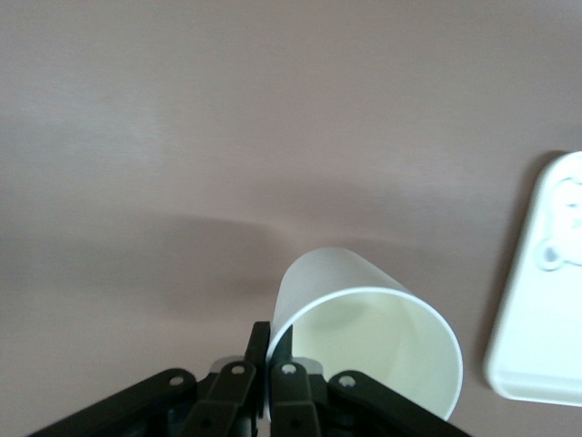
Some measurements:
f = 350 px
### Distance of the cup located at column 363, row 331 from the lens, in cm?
Somewhere near 19.9 cm.

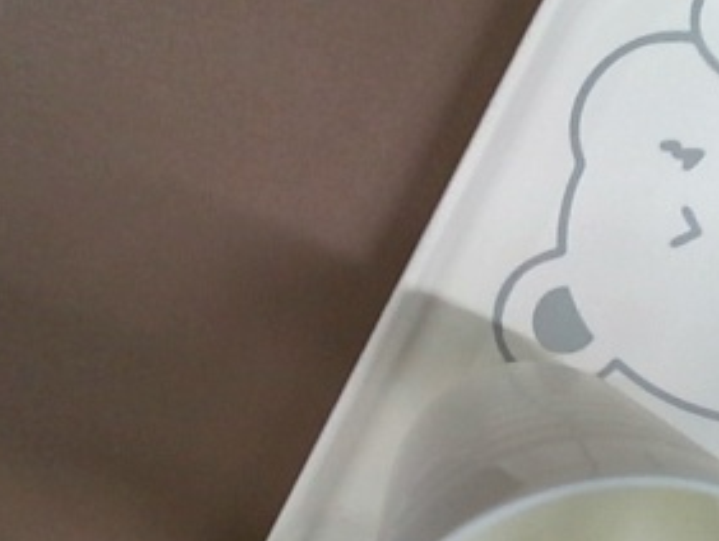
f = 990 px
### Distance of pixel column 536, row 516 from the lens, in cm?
Somewhere near 21.1 cm.

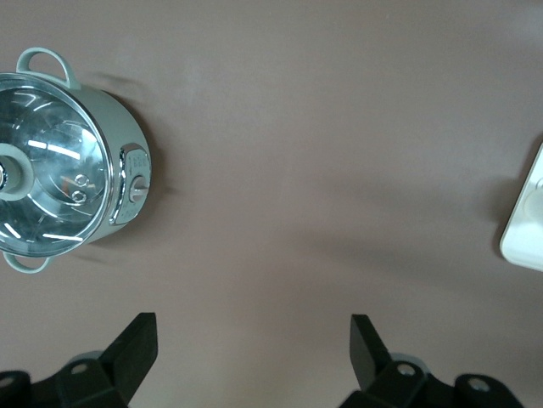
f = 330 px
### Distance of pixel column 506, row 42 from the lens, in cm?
Somewhere near 48.8 cm.

